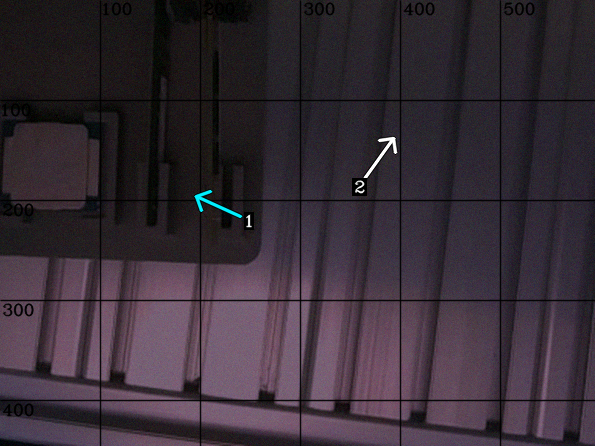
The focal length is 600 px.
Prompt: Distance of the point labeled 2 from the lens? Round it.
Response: 32 centimetres

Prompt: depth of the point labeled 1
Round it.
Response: 31 centimetres

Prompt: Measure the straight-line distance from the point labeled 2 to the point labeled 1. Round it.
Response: 11 centimetres

